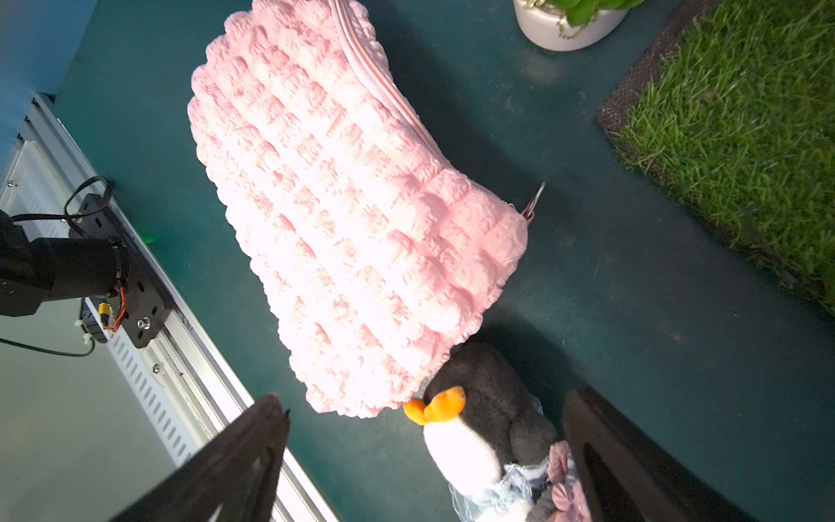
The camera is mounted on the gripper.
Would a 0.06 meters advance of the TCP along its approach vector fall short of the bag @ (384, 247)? Yes.
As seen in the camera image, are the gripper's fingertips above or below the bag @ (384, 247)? Below.
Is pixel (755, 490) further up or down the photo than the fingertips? Down.
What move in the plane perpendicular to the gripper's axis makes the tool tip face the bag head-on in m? Left by 0.026 meters / up by 0.009 meters.
